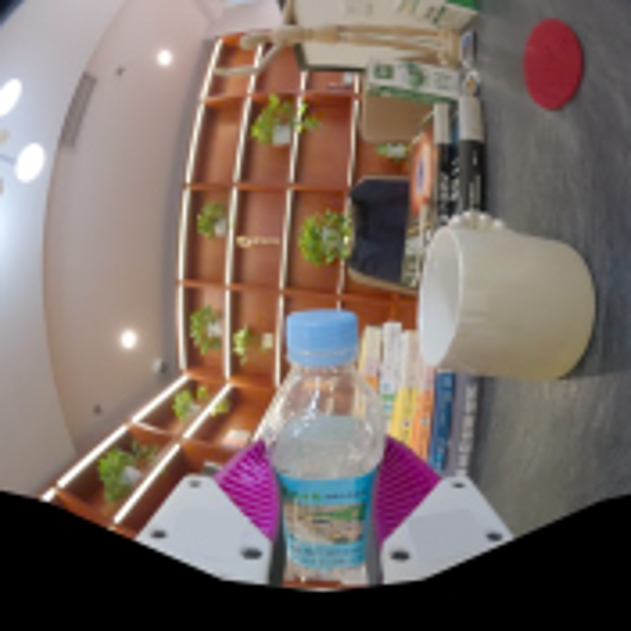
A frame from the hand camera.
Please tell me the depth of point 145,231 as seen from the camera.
212.9 centimetres.
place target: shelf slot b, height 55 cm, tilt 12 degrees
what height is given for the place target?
the height given is 55 cm.
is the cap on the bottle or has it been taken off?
the cap is on the bottle.
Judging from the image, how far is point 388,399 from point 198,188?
250.7 centimetres.
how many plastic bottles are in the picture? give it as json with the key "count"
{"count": 1}
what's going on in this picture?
a gripper with purple ridged fingers is holding a clear drink container near a grey surface with a pale mug, a red disc and books, with shelves of green plants behind.
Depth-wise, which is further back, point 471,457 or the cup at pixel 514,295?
Point 471,457.
